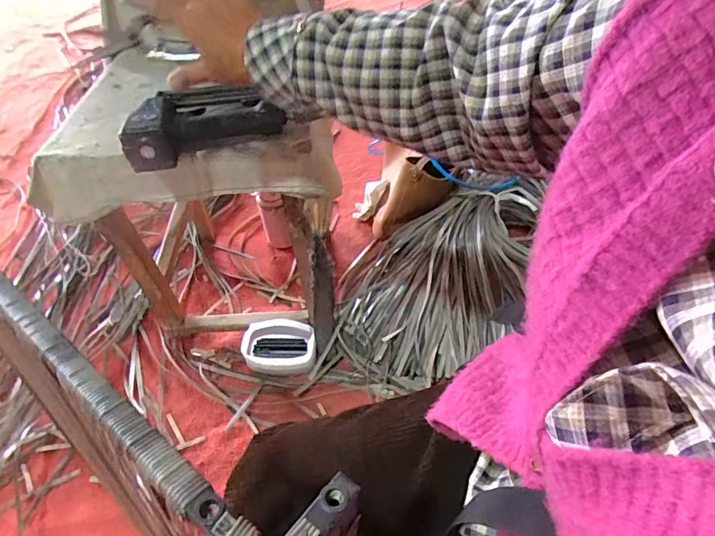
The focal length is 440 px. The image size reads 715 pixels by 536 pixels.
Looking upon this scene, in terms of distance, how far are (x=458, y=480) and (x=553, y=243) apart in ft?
0.749

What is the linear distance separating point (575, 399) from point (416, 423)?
23.3 cm

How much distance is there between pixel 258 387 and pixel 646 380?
82.0cm

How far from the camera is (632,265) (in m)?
0.170

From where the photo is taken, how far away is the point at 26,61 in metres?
2.156

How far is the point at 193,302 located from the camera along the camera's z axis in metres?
1.018

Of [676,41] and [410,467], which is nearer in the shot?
[676,41]

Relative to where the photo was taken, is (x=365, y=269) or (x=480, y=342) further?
(x=365, y=269)

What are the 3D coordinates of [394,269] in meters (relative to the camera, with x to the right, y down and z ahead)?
(0.084, 0.003, 0.978)

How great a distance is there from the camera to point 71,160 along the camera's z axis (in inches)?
23.46

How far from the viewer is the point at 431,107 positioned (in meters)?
0.345

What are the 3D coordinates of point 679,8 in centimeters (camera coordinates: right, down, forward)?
(12.6, -10.2, 17.2)

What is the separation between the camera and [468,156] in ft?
1.222

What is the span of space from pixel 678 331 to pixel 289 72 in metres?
0.338

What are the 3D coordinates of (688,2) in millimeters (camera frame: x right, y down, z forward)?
(128, -103, 170)

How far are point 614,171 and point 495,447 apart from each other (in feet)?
0.645

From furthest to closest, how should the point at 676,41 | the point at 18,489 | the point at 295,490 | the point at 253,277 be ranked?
1. the point at 253,277
2. the point at 18,489
3. the point at 295,490
4. the point at 676,41

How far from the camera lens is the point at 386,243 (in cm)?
103.7

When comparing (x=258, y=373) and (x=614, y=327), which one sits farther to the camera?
(x=258, y=373)

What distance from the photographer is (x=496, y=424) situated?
32.1 cm

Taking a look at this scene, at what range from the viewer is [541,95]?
264 mm

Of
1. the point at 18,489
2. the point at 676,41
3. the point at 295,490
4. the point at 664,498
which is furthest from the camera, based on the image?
the point at 18,489
